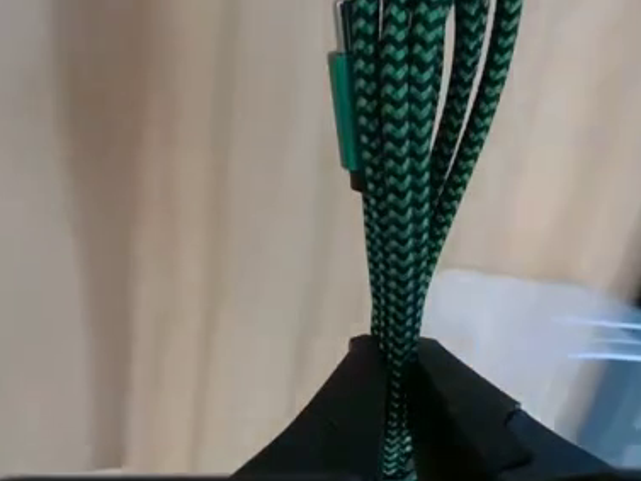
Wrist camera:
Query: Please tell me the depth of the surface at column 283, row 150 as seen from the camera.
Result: ~7.7 inches
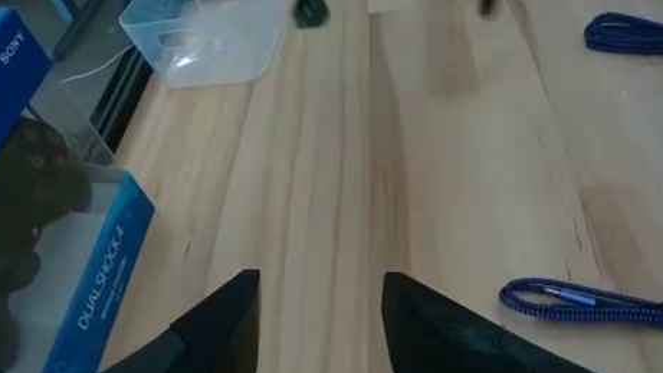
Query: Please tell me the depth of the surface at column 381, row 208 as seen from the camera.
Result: ~13.4 inches
